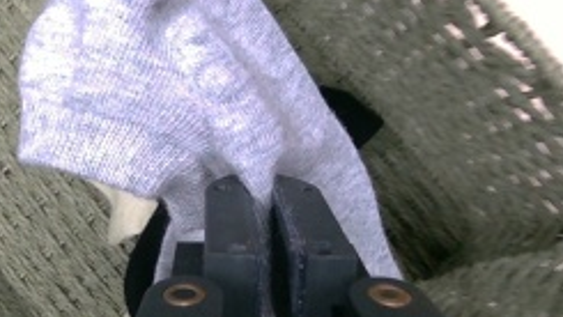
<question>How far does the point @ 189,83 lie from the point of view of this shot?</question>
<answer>About 8.7 cm.</answer>
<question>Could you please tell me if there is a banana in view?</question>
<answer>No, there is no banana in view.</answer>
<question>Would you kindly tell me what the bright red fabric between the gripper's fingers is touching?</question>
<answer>The fabric between the gripper's fingers is actually light grey, not bright red.</answer>
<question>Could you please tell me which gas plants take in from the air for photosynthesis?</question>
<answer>Plants take in carbon dioxide for photosynthesis.</answer>
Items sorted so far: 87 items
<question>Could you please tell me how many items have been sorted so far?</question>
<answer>87 items</answer>
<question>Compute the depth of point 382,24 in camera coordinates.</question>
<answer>About 21.8 cm.</answer>
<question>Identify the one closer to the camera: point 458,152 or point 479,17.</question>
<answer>Point 479,17.</answer>
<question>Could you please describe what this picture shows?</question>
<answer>A dark two-fingered gripper is holding a light grey knit fabric item inside a woven container, with some black and cream material beneath it.</answer>
